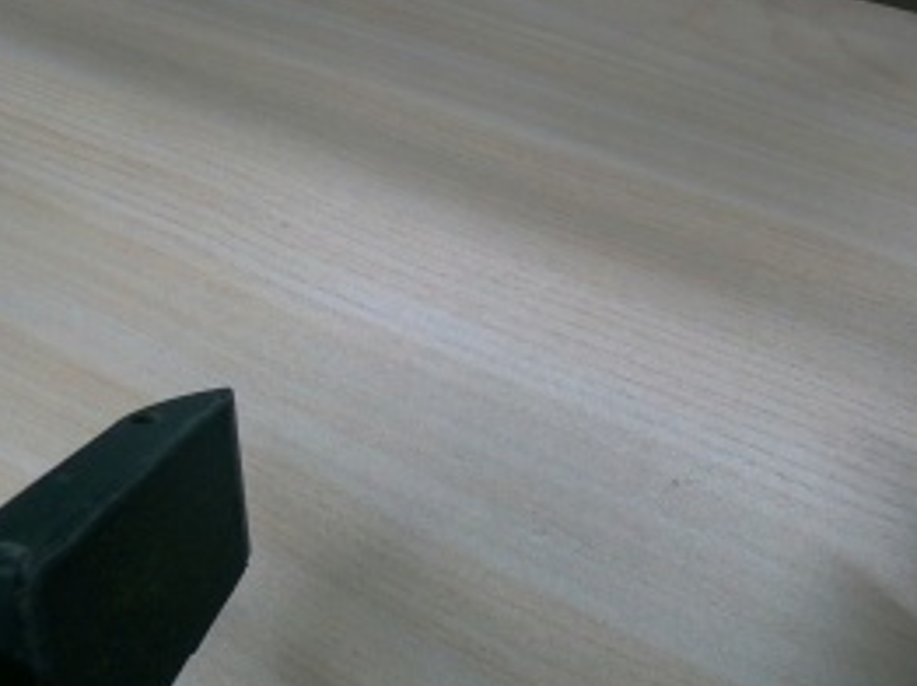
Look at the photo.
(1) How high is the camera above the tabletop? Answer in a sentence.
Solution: The camera is at 4.1 inches.
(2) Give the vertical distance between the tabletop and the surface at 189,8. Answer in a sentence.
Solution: It's 0.0 inches up.
